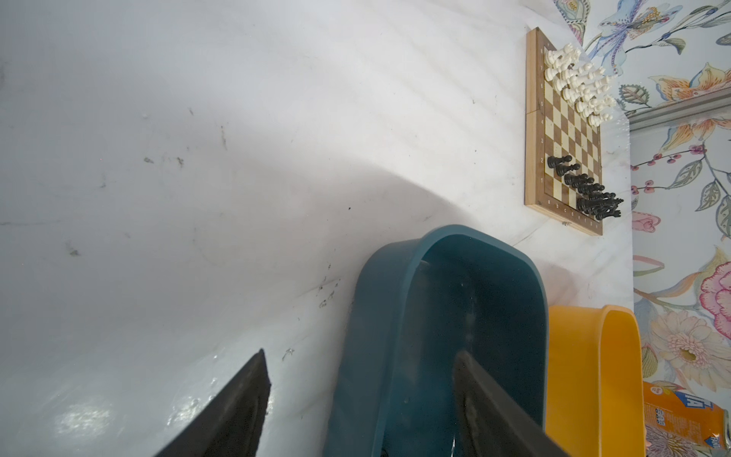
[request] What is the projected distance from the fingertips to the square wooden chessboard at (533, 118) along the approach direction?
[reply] The square wooden chessboard at (533, 118): 298 mm.
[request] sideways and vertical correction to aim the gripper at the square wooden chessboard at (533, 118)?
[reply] 233 mm right and 50 mm up in the gripper's frame.
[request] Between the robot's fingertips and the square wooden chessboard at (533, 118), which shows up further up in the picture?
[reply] In the picture, the square wooden chessboard at (533, 118) appears further up.
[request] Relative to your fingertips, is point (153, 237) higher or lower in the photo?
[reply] In the photo, point (153, 237) appears higher than the fingertips.
